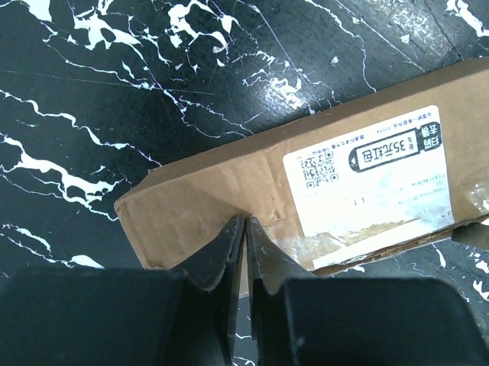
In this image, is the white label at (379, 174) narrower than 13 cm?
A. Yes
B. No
A
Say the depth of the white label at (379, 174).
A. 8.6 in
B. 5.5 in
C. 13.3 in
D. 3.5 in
B
